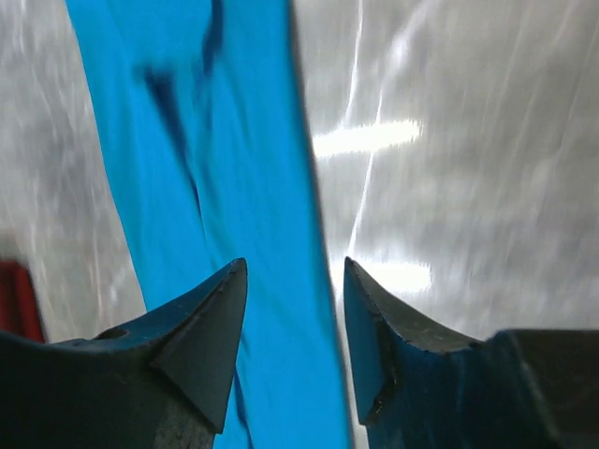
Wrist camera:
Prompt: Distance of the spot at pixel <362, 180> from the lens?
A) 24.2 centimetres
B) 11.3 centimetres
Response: A

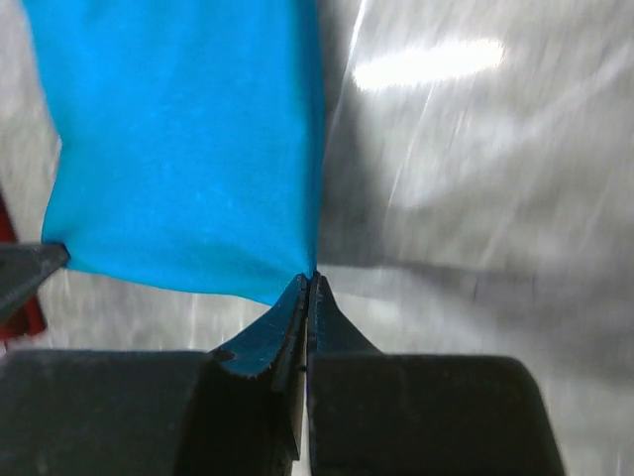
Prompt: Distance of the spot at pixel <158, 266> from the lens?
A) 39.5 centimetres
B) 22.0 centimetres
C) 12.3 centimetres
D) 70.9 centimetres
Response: B

